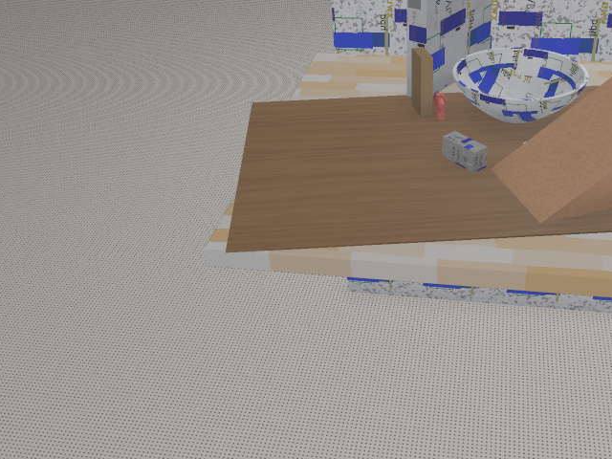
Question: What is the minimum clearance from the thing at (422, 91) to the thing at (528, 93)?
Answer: approx. 0.028 m

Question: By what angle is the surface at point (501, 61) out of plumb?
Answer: approx. 33°

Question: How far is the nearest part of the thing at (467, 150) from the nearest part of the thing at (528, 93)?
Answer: approx. 0.062 m

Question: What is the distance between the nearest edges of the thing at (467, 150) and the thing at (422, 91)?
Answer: approx. 0.108 m

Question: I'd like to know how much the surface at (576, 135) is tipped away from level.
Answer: approx. 33°

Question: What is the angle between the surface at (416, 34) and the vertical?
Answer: approx. 0°

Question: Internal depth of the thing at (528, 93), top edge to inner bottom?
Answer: approx. 0.058 m

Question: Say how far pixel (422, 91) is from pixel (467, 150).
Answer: approx. 0.159 m

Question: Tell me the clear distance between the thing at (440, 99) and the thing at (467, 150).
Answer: approx. 0.085 m

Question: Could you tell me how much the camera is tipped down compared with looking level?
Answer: approx. 34°

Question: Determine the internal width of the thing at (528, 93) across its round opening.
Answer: approx. 0.177 m

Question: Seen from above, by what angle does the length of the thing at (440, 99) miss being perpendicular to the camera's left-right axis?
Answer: approx. 9°

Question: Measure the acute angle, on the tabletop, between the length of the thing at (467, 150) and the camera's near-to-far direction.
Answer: approx. 31°

